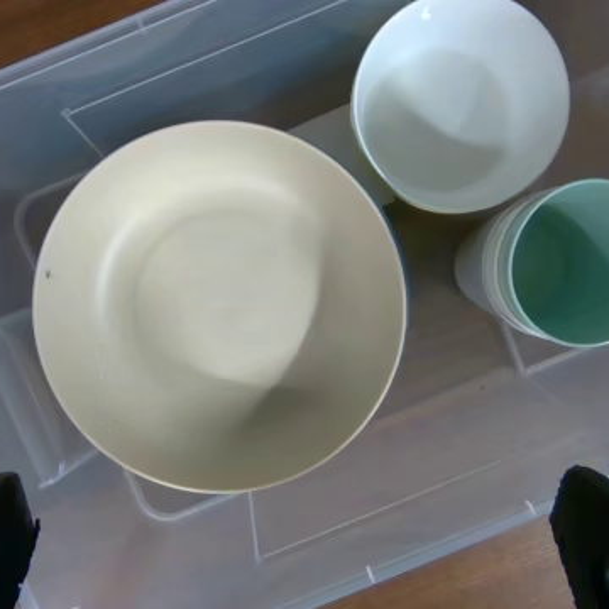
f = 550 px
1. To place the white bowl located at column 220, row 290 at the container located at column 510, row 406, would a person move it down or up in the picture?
down
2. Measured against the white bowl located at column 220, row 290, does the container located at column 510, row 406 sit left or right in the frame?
right
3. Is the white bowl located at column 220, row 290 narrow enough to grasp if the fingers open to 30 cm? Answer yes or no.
yes
